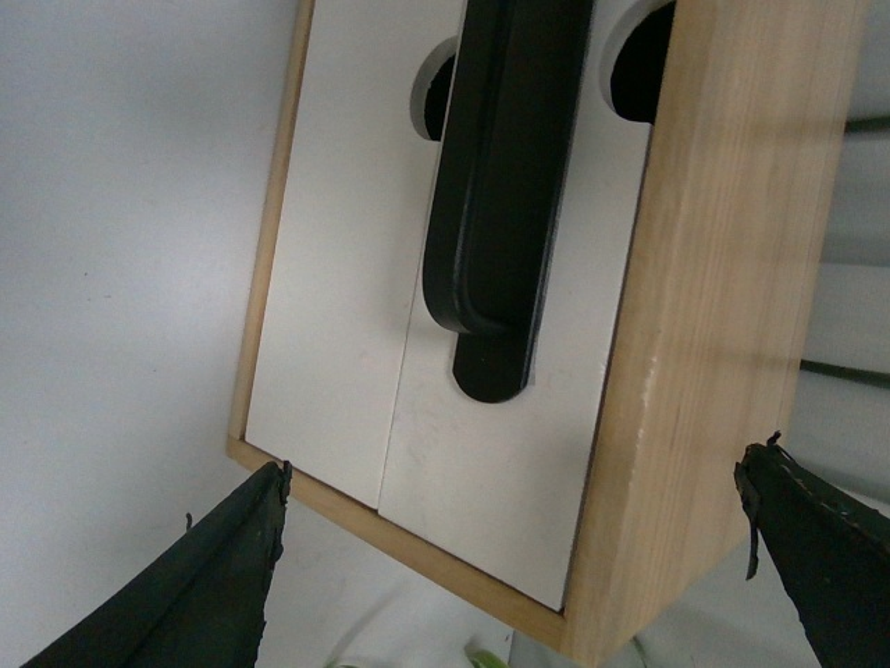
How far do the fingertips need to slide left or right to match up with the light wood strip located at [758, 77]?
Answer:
right 95 millimeters
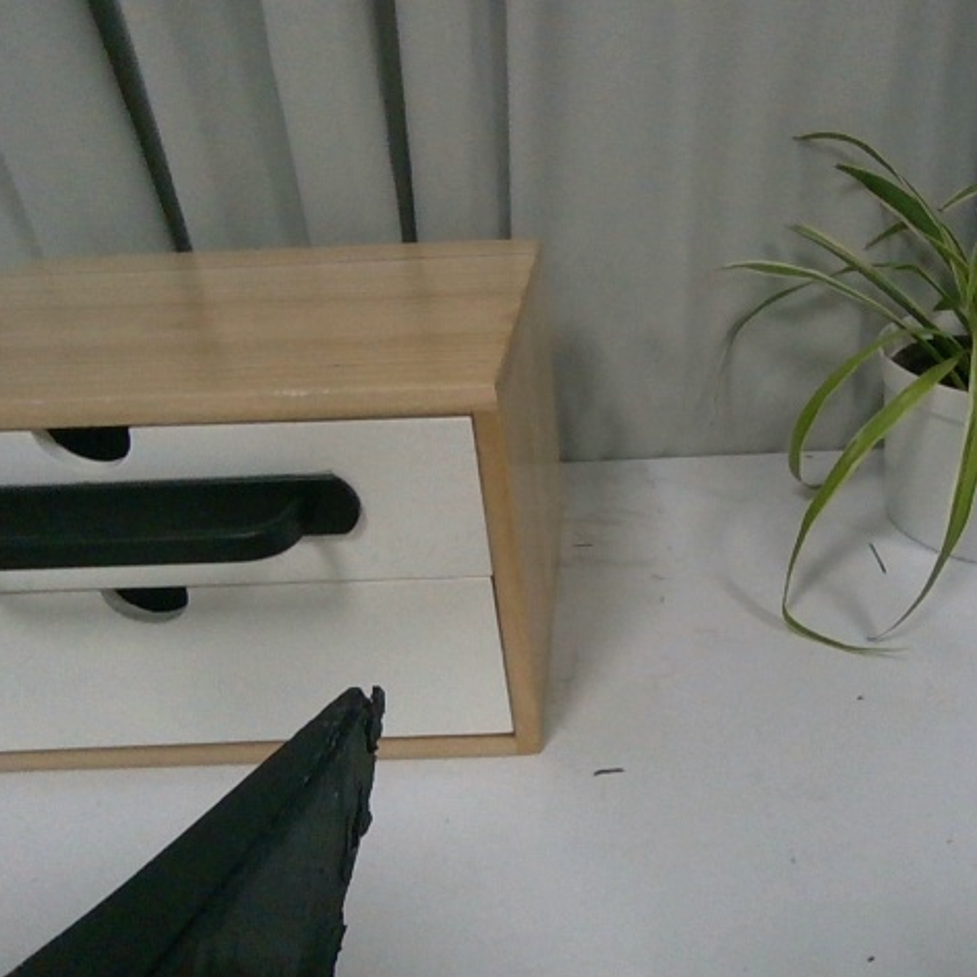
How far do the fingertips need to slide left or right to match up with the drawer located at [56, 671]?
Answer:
left 281 millimeters
